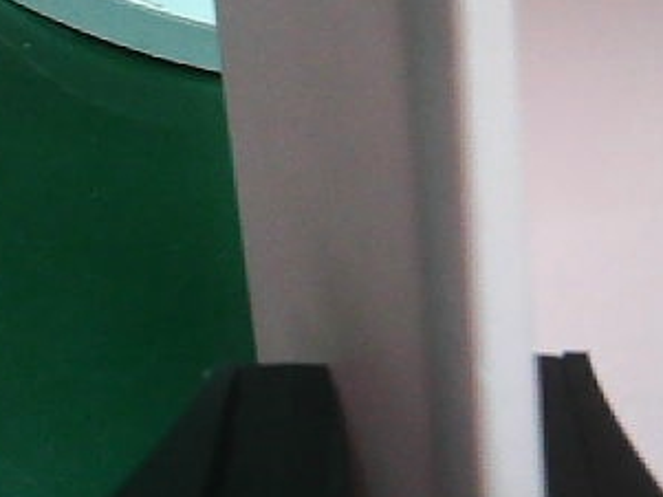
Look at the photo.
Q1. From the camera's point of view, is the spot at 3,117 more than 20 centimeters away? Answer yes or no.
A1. Yes

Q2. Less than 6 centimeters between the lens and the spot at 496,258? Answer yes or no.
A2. No

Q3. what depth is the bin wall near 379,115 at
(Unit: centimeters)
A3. 9.8 centimeters

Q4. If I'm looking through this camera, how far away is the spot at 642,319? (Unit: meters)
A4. 0.201 meters

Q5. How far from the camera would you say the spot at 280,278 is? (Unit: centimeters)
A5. 15.8 centimeters

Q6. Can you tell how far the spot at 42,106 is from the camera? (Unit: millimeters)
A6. 473 millimeters

